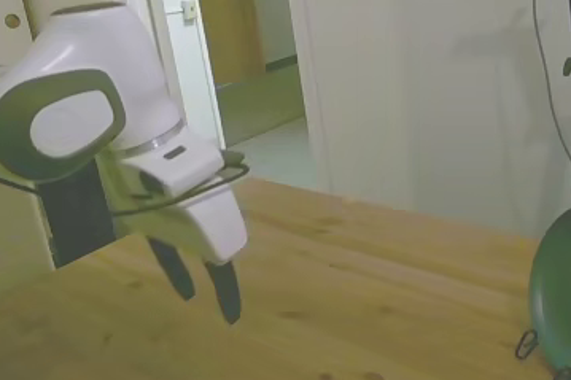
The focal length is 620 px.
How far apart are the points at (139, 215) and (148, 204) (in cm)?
3.4
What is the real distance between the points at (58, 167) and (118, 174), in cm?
8.8
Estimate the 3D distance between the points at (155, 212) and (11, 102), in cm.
20.0
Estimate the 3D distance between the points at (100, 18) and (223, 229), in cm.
22.0
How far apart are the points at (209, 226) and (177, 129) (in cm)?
10.1
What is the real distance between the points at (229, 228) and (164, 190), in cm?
7.1
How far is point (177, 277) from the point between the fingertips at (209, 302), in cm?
4.8
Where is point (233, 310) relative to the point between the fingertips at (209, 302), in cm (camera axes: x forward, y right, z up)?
-3.7, 3.3, 0.3
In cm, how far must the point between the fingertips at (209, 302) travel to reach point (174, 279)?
4.9
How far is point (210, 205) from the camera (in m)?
0.575
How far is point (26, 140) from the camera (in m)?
0.491
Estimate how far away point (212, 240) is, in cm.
57.5
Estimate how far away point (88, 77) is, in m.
0.525
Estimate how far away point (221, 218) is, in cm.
58.1
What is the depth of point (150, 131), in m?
0.584
